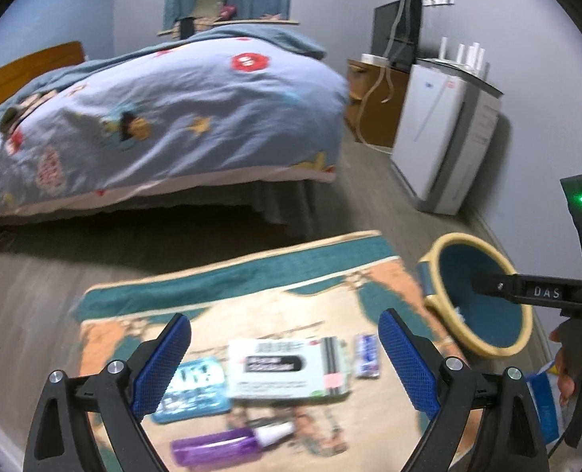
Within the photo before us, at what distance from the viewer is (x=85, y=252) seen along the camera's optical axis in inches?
24.18

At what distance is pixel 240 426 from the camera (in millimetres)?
198

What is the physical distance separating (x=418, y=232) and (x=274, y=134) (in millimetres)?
656

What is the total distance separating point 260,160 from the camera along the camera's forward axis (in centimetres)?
43.1

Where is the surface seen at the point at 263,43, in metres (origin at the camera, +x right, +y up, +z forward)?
(-0.064, 0.470, 0.459)

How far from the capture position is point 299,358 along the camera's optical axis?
9.64 inches

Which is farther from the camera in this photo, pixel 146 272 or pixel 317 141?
pixel 146 272

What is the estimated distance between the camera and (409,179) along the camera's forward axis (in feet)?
3.140

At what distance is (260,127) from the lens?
1.333 feet

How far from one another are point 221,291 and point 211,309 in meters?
0.030

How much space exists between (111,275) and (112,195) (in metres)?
0.247

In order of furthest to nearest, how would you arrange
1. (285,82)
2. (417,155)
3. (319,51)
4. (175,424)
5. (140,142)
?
(417,155) → (319,51) → (140,142) → (285,82) → (175,424)

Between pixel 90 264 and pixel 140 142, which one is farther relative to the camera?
pixel 90 264

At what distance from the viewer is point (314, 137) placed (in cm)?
40.6

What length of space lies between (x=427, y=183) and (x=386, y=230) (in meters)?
0.273

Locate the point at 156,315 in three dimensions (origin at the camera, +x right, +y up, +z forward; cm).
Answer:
(-18.0, -10.5, 27.9)

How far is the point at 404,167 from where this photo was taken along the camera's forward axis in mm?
996

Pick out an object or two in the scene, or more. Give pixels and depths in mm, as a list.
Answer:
- yellow-rimmed teal trash bin (481,343): 238 mm
- purple bottle (222,452): 155 mm
- small blue-white wrapper (366,355): 258 mm
- teal packet (194,387): 217 mm
- white box (286,369): 235 mm
- wooden cabinet (373,103): 1169 mm
